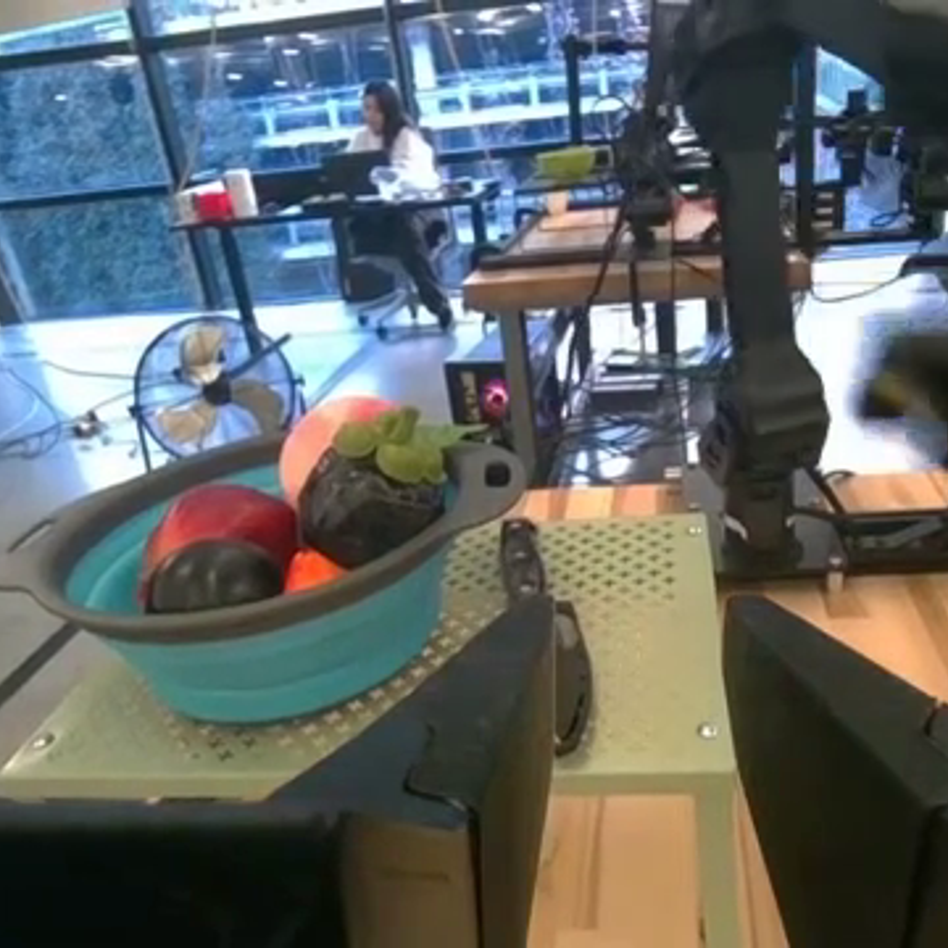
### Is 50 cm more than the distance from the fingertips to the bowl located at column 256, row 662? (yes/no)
Yes.

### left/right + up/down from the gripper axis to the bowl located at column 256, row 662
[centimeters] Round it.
The alignment correction needed for the bowl located at column 256, row 662 in gripper coordinates is 14 cm left and 13 cm down.

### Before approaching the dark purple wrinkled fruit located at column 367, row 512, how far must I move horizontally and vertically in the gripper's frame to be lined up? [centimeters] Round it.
In the gripper's frame, pointing the fingers straight at the dark purple wrinkled fruit located at column 367, row 512 calls for a shift of 9 cm left and 7 cm down.

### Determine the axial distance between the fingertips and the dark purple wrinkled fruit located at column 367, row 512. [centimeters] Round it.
The dark purple wrinkled fruit located at column 367, row 512 is 22 cm ahead.

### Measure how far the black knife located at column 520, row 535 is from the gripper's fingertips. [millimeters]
About 382 mm straight-line.

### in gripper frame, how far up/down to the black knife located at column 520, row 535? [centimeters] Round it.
The gripper's vertical error to the black knife located at column 520, row 535, expressed in its own frame, is 14 cm down.

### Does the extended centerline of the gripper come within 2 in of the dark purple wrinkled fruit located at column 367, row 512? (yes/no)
No.

